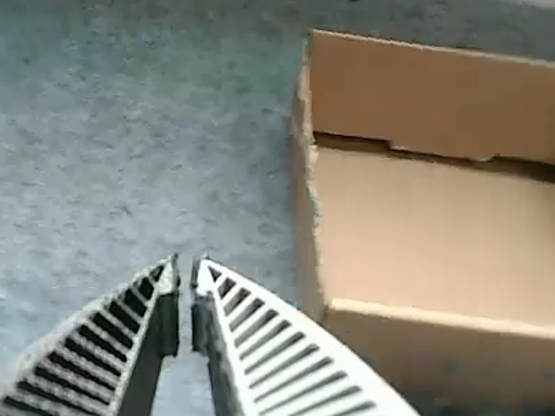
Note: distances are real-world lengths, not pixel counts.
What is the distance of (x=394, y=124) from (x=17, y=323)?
19.9 cm

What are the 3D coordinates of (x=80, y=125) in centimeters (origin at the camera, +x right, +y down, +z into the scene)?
(-9.9, -4.1, 30.2)

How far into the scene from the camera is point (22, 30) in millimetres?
340

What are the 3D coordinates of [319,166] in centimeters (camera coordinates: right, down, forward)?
(2.1, -2.0, 30.9)

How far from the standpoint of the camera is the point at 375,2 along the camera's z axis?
0.423 metres

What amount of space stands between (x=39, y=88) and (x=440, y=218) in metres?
0.212

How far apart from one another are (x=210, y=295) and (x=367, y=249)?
172 mm

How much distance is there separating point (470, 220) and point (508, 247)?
0.020 meters

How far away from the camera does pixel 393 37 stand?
0.398 metres

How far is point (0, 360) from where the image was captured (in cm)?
22.2

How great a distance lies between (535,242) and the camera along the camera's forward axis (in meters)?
0.303

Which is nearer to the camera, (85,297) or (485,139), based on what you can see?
(85,297)

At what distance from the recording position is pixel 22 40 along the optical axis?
1.096 ft

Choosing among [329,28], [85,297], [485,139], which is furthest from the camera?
[329,28]

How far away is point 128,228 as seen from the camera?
0.268 m

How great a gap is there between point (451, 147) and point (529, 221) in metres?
0.051

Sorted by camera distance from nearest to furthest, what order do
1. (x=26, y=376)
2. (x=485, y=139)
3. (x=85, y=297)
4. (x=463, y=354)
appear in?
(x=26, y=376), (x=463, y=354), (x=85, y=297), (x=485, y=139)

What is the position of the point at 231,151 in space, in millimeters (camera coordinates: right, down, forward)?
(-23, -28, 310)

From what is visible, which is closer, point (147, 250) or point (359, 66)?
point (147, 250)

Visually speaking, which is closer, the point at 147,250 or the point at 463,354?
the point at 463,354

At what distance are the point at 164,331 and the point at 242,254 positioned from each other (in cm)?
15.0

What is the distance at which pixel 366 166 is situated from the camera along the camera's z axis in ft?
1.036

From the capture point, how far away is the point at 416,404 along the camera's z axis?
0.791 feet
